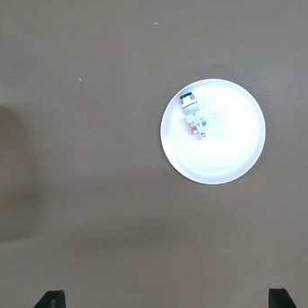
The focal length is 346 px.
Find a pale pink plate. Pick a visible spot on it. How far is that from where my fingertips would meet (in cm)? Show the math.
Where the fingertips would meet: pixel (167, 295), depth ~ 16.4 cm
Pale pink plate: pixel (239, 148), depth ~ 62.3 cm
Ahead = object depth - fingertip depth = 62.3 - 16.4 = 45.9 cm
Right of the fingertips ~ 10.1 cm
Down from the fingertips ~ -10.0 cm
Straight-line distance = sqrt(ahead**2 + right**2 + down**2) = sqrt(45.9**2 + 10.1**2 + (-10.0)**2) = 48.1 cm
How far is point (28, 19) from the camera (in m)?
0.608
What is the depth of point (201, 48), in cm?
60.6
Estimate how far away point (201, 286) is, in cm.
65.8
